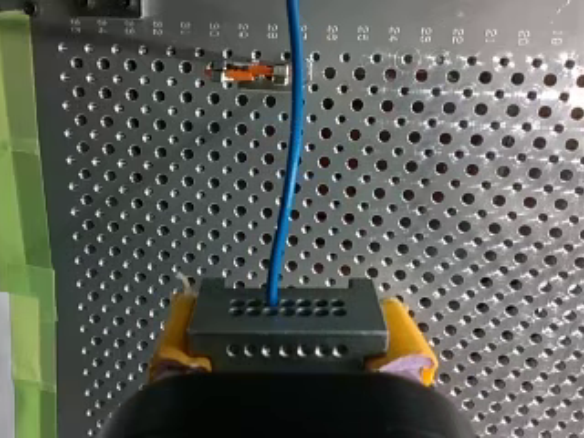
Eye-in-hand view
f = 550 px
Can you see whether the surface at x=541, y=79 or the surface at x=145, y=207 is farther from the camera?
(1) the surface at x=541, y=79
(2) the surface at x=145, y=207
(2) the surface at x=145, y=207
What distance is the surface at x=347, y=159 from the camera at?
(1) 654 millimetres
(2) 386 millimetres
(2) 386 millimetres
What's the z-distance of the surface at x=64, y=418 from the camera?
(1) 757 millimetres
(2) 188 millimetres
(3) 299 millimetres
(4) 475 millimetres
(4) 475 millimetres
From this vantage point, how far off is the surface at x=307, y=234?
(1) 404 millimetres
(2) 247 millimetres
(1) 404 millimetres
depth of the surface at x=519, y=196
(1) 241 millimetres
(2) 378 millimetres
(2) 378 millimetres
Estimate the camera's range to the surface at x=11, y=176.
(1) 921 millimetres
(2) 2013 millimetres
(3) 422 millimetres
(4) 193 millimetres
(3) 422 millimetres
